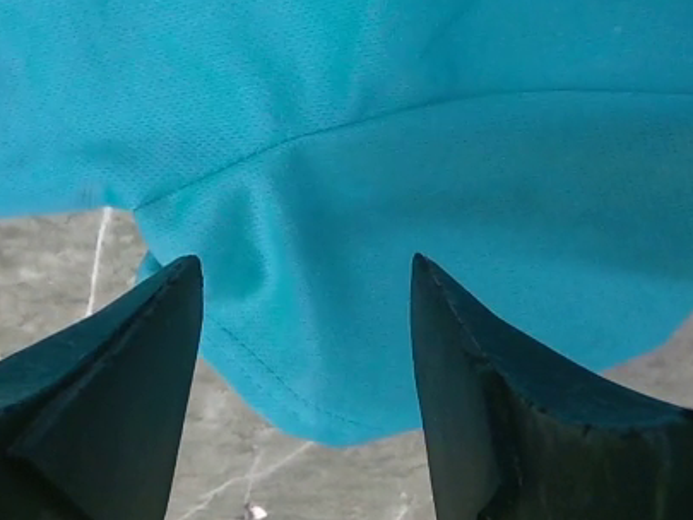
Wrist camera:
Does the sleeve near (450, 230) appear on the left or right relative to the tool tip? right
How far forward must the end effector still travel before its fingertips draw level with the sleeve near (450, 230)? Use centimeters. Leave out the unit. 3.1
